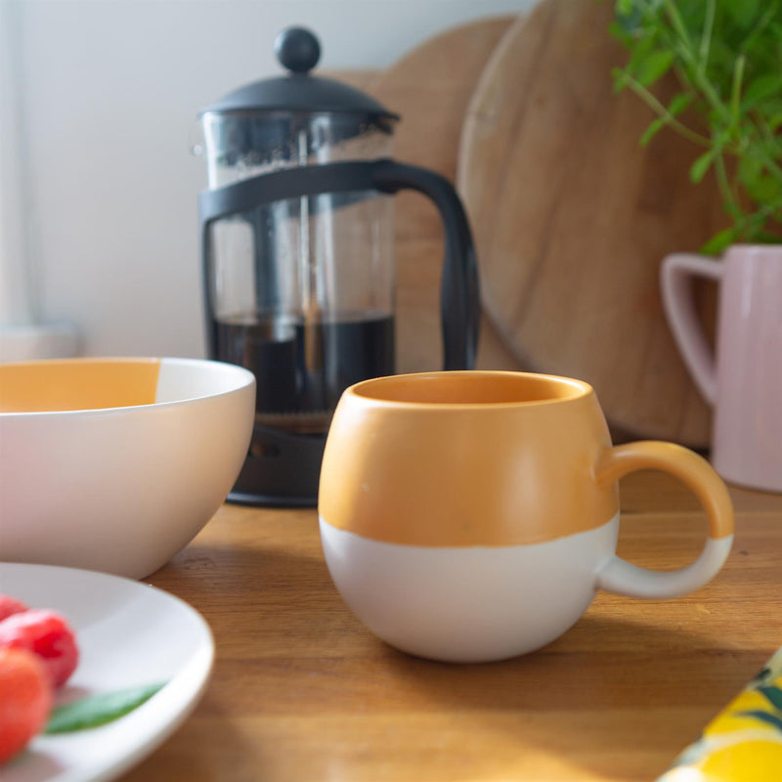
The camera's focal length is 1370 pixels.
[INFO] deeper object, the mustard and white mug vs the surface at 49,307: surface at 49,307
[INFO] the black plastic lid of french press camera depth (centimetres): 65.1
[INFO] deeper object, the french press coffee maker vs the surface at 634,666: french press coffee maker
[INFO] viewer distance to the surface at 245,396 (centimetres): 56.5
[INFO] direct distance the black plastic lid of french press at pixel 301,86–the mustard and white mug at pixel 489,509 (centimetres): 27.3
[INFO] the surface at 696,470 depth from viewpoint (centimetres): 47.9
